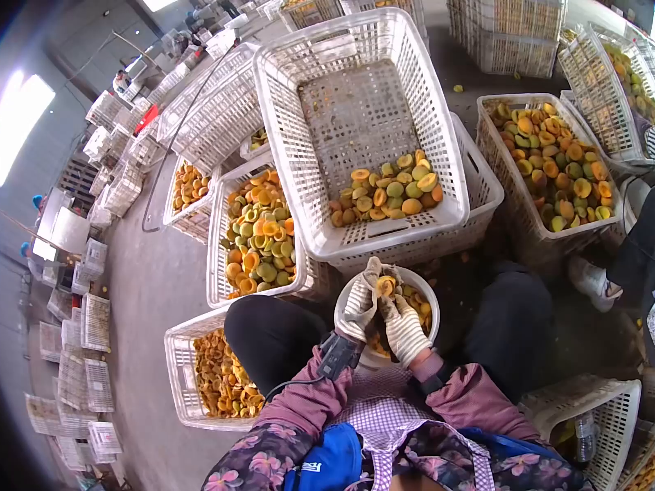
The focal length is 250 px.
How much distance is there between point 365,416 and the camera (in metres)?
0.332

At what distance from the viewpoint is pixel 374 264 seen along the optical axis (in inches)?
16.25

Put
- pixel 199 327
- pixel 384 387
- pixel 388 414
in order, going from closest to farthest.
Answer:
pixel 388 414
pixel 384 387
pixel 199 327

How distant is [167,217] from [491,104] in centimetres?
138.7

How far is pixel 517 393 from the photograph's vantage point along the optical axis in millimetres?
322

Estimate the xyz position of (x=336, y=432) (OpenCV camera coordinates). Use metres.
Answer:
(0.004, 0.253, 0.272)

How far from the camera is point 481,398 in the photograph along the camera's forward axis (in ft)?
0.869

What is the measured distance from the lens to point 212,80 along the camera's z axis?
0.885 meters

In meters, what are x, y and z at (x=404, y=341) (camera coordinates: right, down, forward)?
(0.113, 0.145, 0.346)

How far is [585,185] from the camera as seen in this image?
0.378m

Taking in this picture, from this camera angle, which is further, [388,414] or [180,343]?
[180,343]

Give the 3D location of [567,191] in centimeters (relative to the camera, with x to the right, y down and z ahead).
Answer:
(63.8, -15.7, 43.0)

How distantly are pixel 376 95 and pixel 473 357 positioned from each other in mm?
721

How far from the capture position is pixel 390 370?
443 mm

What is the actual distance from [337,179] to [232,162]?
60.1 centimetres

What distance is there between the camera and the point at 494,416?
0.241m

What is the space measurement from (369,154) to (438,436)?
28.16 inches

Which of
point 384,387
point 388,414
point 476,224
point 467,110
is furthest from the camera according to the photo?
point 467,110

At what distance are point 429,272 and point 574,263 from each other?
0.516m

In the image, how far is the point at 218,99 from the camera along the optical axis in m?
0.734

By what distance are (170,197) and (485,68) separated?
1.794m

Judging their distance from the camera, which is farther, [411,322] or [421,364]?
[411,322]
